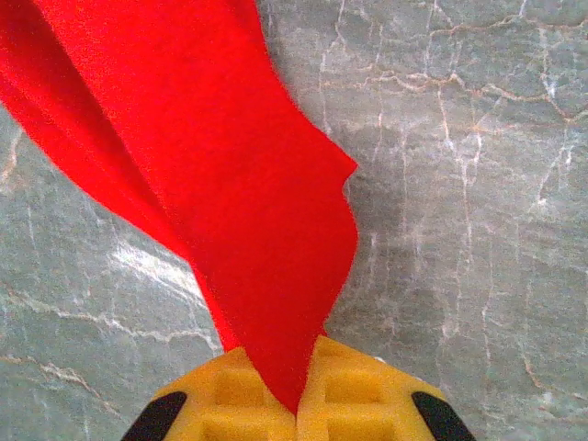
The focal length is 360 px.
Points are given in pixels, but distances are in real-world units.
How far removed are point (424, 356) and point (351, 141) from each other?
2.77 inches

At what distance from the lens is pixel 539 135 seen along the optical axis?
0.327 ft

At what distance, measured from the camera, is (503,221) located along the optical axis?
0.340 feet

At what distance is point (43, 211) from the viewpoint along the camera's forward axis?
125 mm

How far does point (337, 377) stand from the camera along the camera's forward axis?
7.1cm

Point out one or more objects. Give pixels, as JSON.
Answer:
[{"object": "red cloth", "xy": [230, 184]}]

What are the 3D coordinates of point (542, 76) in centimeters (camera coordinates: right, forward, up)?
(6.7, 9.8, 3.9)

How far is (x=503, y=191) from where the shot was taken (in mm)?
103

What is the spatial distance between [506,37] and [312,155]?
0.06 meters

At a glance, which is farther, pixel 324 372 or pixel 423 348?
pixel 423 348

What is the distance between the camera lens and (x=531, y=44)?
0.10 m

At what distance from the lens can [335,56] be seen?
0.10m

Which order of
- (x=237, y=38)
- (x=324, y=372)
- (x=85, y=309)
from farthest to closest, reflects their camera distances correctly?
(x=85, y=309) > (x=237, y=38) > (x=324, y=372)

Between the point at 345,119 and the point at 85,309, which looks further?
the point at 85,309

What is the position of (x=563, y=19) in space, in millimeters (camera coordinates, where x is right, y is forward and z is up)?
(71, 96, 53)

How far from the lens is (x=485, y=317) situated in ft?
0.35

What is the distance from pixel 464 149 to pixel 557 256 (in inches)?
1.61

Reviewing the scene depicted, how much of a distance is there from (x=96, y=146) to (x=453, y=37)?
0.357ft
